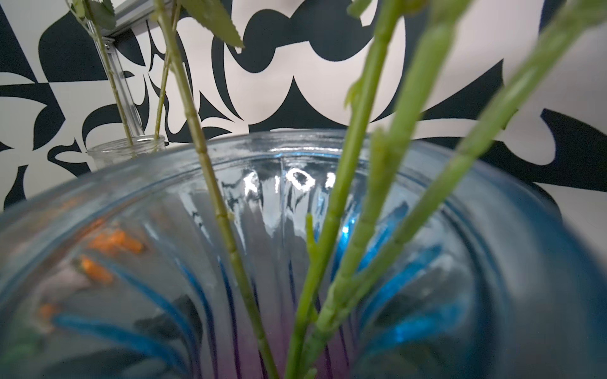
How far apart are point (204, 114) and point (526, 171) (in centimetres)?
54.2

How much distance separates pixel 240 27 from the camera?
35.1 centimetres

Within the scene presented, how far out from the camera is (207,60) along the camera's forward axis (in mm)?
423

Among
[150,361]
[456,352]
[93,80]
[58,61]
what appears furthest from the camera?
[93,80]

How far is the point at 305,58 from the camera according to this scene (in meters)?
0.309

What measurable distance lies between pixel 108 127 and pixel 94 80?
12.1 cm

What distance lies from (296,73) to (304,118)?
6.4cm

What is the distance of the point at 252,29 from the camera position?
13.39 inches

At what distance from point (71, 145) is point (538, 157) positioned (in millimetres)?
943

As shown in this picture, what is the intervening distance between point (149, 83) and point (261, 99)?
0.389 meters

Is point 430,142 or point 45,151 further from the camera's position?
point 45,151

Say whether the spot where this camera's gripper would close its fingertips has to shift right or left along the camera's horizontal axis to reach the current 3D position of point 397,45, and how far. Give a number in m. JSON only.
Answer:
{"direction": "right", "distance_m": 0.121}

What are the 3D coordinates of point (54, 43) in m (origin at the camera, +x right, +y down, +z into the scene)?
(-0.587, -0.341, 0.520)

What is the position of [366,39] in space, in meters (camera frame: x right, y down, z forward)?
(0.090, -0.173, 0.259)

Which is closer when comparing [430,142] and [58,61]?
[430,142]

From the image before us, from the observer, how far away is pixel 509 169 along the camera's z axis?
22.9 centimetres

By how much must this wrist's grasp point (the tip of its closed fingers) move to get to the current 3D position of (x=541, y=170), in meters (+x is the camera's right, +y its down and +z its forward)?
(0.254, -0.070, 0.121)

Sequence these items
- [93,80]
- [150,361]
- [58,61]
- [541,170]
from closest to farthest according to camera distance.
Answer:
[150,361], [541,170], [58,61], [93,80]

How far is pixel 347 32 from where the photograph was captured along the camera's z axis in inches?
10.51

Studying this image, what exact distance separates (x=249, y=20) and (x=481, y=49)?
310mm

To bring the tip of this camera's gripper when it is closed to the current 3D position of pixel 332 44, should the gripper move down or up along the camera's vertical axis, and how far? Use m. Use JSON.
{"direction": "up", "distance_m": 0.234}

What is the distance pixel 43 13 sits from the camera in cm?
49.8

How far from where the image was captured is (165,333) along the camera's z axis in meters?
0.078

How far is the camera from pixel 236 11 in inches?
13.51

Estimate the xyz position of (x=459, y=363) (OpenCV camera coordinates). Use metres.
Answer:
(0.048, 0.046, 0.061)

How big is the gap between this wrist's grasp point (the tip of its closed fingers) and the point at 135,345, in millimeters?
94
